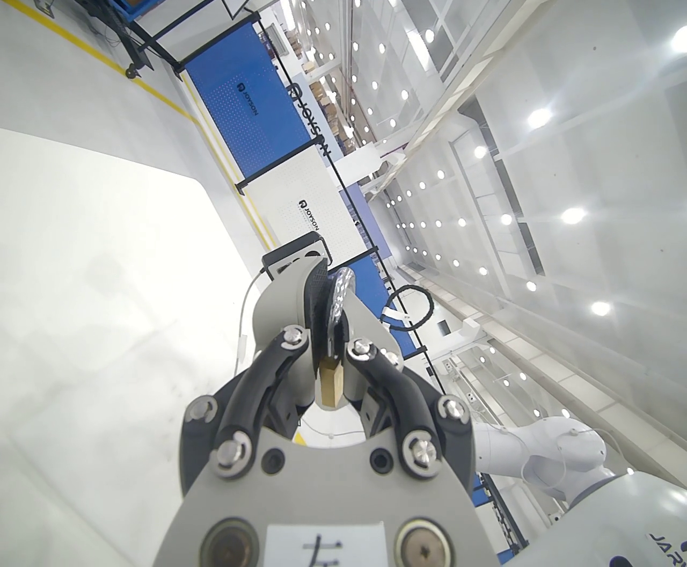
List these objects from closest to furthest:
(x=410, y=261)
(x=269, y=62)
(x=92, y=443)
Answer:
(x=92, y=443), (x=269, y=62), (x=410, y=261)

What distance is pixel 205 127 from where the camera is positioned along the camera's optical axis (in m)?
2.743

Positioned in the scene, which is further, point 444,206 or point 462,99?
point 444,206

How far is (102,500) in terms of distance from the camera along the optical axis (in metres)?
0.203

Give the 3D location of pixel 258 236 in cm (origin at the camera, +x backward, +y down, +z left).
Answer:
(-292.7, -53.7, 86.0)

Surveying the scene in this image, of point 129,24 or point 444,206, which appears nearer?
point 129,24

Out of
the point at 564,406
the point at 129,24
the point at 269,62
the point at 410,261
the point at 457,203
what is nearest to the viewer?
the point at 129,24

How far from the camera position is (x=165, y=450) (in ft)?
0.924

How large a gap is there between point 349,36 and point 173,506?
1059.2cm

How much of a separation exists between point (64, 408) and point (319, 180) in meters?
2.924

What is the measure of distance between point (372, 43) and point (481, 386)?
11257 millimetres

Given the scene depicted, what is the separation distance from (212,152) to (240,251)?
1228mm

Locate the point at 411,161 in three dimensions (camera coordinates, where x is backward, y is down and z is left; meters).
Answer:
(-9.116, -4.383, -2.810)

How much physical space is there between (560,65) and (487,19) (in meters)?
1.848

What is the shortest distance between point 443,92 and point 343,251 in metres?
6.962

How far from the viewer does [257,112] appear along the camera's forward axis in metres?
2.696

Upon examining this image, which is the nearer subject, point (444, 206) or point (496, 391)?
point (496, 391)

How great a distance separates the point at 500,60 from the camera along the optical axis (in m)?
5.600

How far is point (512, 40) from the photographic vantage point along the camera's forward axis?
513.4 centimetres

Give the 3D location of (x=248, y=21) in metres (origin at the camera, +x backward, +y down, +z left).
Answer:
(-2.472, -2.713, 0.889)

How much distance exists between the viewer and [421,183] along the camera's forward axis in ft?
31.073

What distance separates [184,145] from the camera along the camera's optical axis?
2140 millimetres

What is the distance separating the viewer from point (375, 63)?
7895mm
